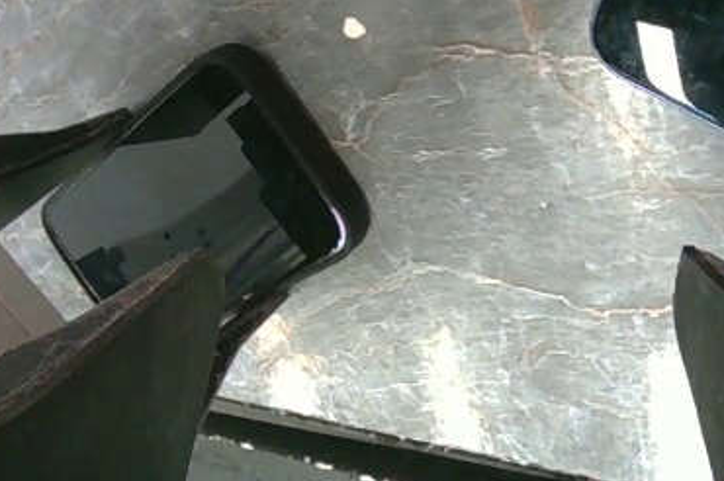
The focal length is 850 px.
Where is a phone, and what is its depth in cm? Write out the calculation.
Location: (220, 178)
Opposite edges: (135, 116), (266, 296)
Apparent size = sqrt((266 - 135)**2 + (296 - 116)**2) = 223 px
Physical size ~ 7.4 cm
Distance from the camera = focal length * physical size / apparent size = 850 * 7.4 / 223 = 28.2 cm
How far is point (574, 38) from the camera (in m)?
0.204
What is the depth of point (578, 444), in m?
0.262
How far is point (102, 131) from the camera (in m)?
0.267
